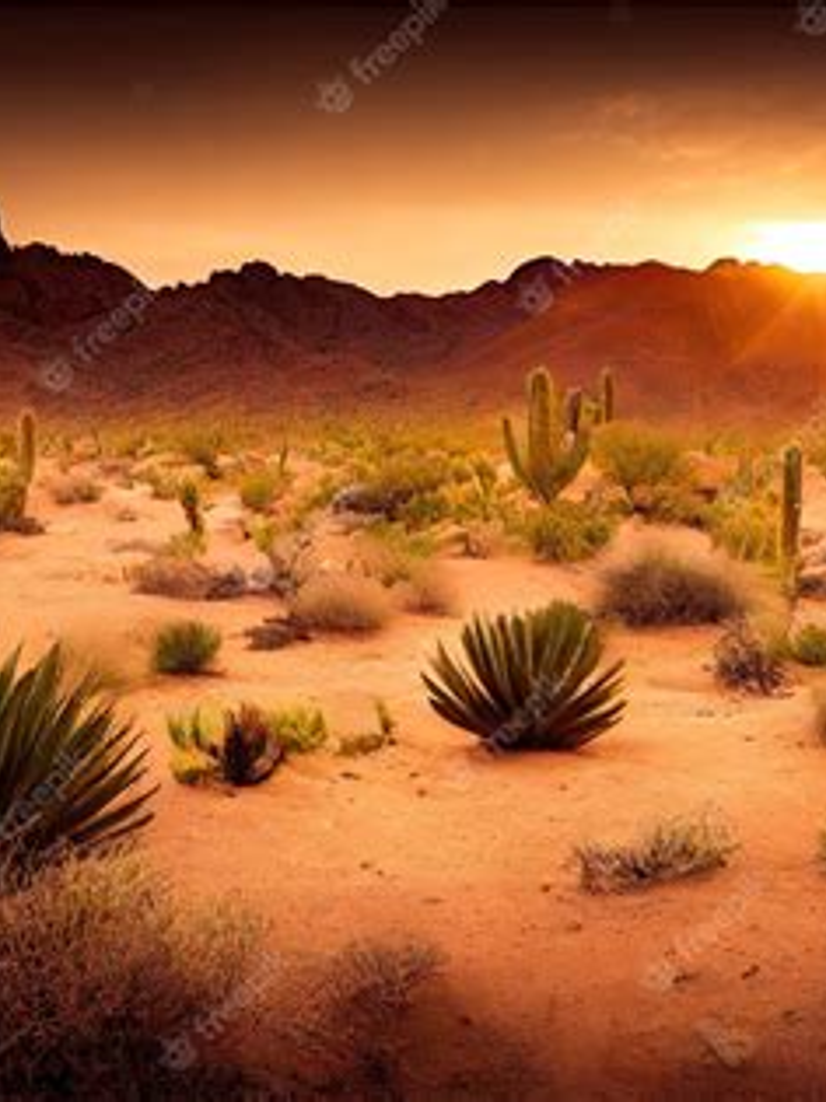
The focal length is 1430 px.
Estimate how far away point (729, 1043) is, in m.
4.795
